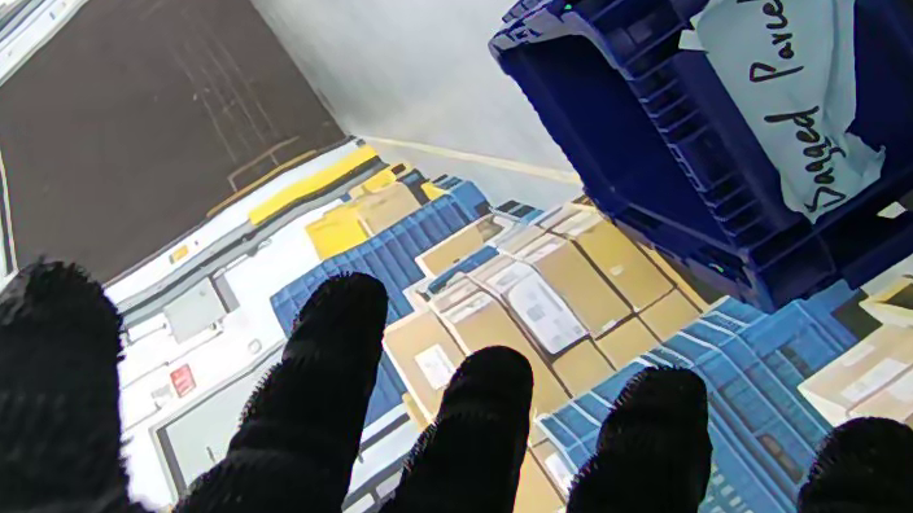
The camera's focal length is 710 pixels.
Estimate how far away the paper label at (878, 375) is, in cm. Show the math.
Actual size ~ 5.1 cm
Opposite edges: (843, 400), (899, 361)
Size in the image = sqrt((899 - 843)**2 + (400 - 361)**2) = 68 px
Distance = focal length * actual size / size in the image = 710 * 5.1 / 68 = 53.2 cm
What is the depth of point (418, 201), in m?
0.678
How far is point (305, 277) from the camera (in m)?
0.660
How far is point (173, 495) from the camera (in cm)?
58.7
